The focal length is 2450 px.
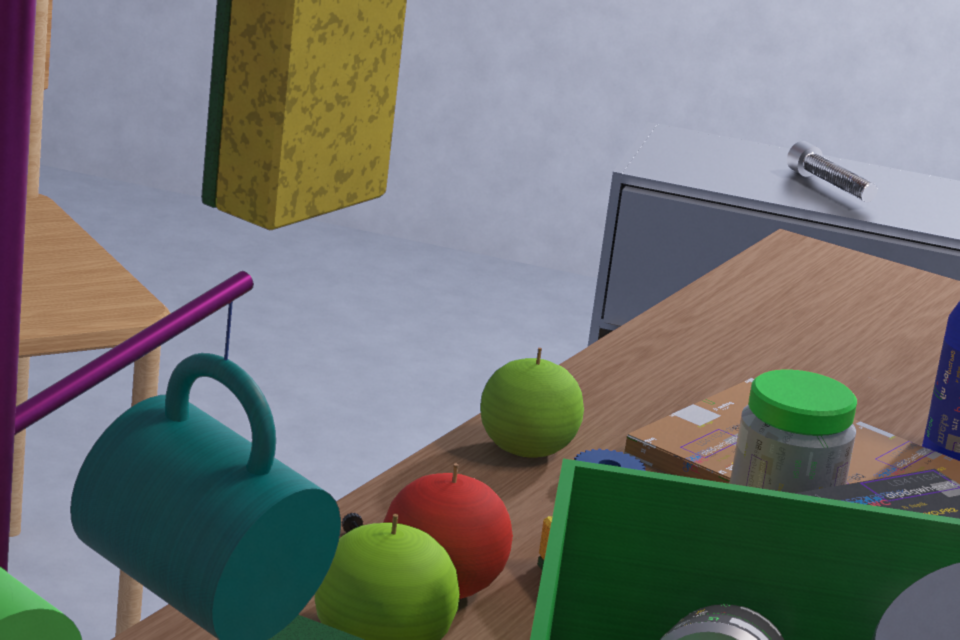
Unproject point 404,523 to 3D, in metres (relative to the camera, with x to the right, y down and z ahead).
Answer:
(-0.039, 0.106, 1.276)

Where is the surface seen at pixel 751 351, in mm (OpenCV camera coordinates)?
(185, 22, 1677)

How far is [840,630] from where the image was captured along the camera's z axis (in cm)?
120.9

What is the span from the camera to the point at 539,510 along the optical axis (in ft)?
4.64

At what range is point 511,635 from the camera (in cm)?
127.5

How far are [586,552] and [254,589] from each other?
0.26 m

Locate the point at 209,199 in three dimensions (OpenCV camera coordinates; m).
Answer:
(-0.092, -0.041, 0.834)

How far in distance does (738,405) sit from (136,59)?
291.8 centimetres

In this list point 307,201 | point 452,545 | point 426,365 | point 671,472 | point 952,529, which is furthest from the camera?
point 426,365

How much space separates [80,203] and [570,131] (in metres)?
0.87

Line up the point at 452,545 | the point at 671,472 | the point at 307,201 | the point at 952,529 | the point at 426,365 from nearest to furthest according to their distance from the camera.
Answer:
the point at 307,201
the point at 952,529
the point at 452,545
the point at 671,472
the point at 426,365

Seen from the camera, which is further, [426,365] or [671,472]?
[426,365]

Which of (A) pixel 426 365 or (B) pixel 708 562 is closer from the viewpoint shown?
(B) pixel 708 562

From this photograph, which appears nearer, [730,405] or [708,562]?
[708,562]

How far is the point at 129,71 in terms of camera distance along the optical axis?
4333 mm

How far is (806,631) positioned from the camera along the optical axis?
1.21 m

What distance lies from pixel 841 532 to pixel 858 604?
0.04m

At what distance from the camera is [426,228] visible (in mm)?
4289

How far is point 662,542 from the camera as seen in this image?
3.944ft

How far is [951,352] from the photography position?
151.0cm

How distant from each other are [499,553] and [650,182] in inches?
43.29

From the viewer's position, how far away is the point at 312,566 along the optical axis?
1021 mm

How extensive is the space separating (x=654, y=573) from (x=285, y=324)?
270.8 centimetres
